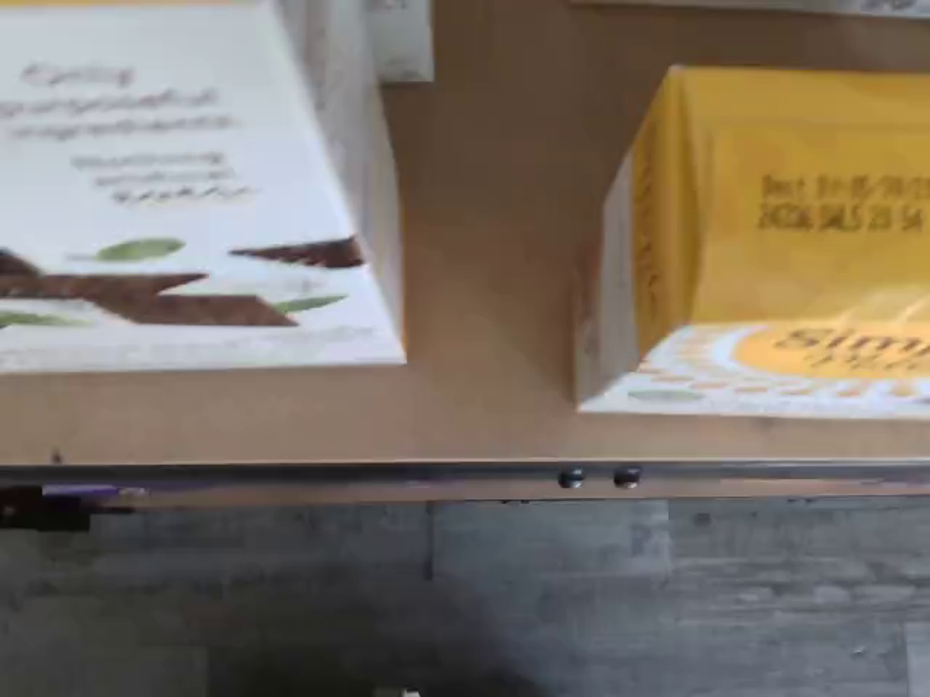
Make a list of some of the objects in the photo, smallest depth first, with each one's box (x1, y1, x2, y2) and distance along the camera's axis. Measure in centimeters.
1. yellow and white box: [0, 0, 405, 372], 11.8 cm
2. yellow and white box: [577, 68, 930, 418], 13.8 cm
3. white cardboard box: [366, 0, 434, 83], 25.6 cm

